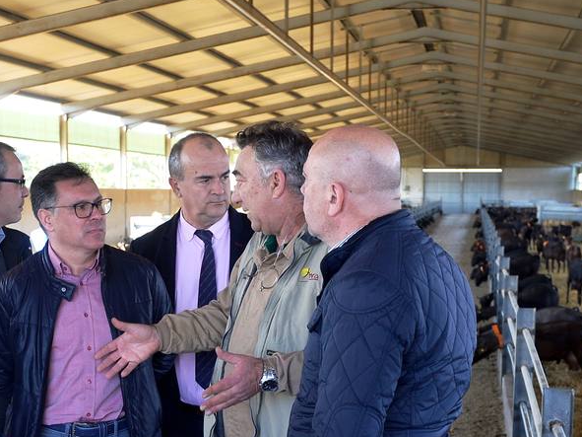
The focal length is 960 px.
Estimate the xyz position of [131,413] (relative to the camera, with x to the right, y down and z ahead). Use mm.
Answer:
(-519, 635, 3048)

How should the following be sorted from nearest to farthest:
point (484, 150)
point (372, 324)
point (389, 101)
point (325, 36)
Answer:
point (372, 324) → point (325, 36) → point (389, 101) → point (484, 150)

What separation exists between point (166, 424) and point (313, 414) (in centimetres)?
130

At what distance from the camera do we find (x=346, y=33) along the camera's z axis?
19102 millimetres

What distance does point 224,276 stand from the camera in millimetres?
3560

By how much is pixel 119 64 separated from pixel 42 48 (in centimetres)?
159

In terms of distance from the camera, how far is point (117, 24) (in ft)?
51.5

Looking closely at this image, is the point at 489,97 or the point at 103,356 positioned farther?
the point at 489,97

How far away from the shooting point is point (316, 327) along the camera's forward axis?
2.32 meters

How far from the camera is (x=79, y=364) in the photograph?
9.99 feet

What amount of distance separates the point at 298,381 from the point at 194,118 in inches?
1051

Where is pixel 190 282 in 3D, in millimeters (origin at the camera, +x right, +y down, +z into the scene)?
(-378, 240, 3568)

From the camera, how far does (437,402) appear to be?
225 centimetres

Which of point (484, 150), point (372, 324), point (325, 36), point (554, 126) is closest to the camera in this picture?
point (372, 324)

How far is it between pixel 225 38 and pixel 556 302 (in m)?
7.67

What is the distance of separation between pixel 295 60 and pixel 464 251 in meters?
7.71

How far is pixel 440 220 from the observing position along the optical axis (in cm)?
4270

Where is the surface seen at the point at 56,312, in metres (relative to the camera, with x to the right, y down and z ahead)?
(-0.76, 0.30, 3.03)

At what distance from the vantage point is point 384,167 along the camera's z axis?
7.64ft

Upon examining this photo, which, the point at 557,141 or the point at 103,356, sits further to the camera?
the point at 557,141

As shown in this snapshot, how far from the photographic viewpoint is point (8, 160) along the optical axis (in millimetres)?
3462

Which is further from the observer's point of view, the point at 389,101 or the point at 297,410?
the point at 389,101

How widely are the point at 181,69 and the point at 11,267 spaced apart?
1776 centimetres
